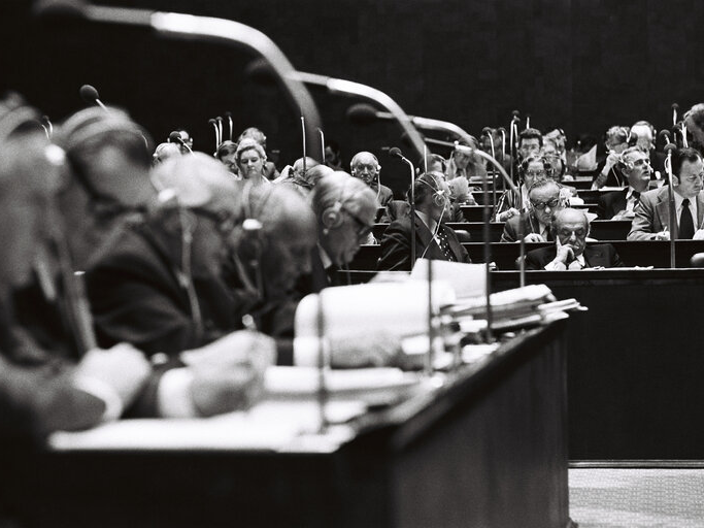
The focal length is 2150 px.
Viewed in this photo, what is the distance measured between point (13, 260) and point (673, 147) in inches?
461

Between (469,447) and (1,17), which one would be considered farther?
(1,17)

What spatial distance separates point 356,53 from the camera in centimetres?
2581

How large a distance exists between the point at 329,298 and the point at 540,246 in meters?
8.33

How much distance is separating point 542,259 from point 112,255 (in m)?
9.00

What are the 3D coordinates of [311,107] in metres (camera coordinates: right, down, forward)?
(-0.07, -0.26, 3.55)

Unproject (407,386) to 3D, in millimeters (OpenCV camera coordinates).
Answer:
(100, 220, 3867)

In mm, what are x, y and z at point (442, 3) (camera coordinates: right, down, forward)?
(1090, -3127, 25855)

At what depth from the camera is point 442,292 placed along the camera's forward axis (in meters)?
5.96

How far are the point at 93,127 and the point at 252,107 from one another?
856 inches

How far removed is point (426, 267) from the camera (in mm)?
7262

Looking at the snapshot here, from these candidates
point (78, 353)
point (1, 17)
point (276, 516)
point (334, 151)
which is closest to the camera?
point (276, 516)

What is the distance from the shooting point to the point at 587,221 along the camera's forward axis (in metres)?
12.8

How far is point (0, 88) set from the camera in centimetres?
716

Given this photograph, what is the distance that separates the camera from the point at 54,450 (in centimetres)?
294

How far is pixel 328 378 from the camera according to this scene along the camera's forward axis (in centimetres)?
402

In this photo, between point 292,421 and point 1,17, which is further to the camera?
point 1,17

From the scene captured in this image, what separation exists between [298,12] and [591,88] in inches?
142

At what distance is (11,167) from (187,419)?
76 cm

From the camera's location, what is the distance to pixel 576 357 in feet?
36.5

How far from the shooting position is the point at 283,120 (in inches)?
1007

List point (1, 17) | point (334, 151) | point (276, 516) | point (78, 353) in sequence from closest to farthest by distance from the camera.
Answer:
point (276, 516), point (78, 353), point (1, 17), point (334, 151)
